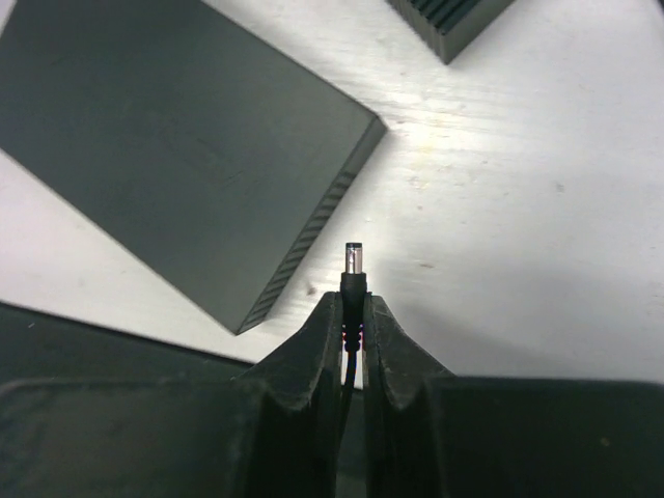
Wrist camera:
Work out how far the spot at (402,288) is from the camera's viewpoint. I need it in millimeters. Estimated at 181 mm.
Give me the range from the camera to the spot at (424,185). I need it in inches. About 7 in.
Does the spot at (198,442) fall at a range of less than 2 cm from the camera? no
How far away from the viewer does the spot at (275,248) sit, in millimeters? Its depth is about 169 mm.
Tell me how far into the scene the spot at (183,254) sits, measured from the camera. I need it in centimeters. That's 18 cm.
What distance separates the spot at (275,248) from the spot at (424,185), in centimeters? 6 cm
